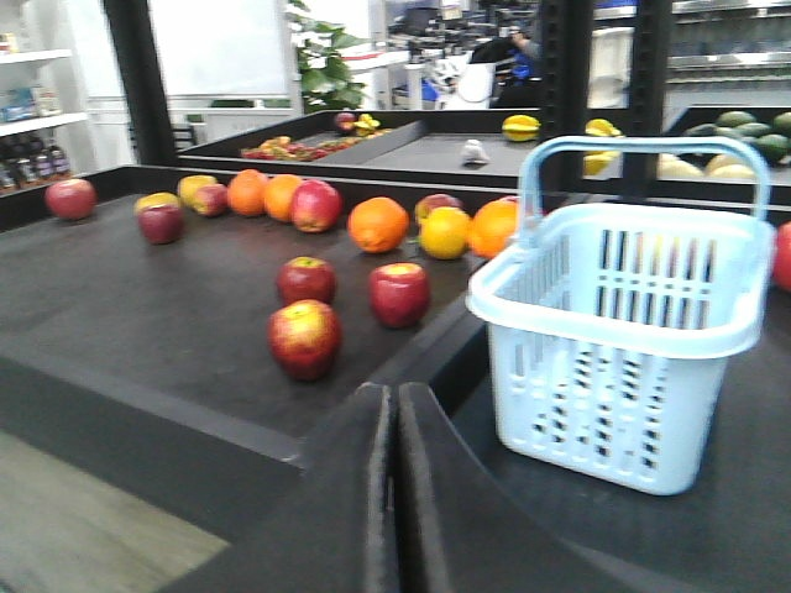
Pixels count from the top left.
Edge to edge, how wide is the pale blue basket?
I'd put it at 21 cm.
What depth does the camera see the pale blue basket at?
It's 40 cm away.
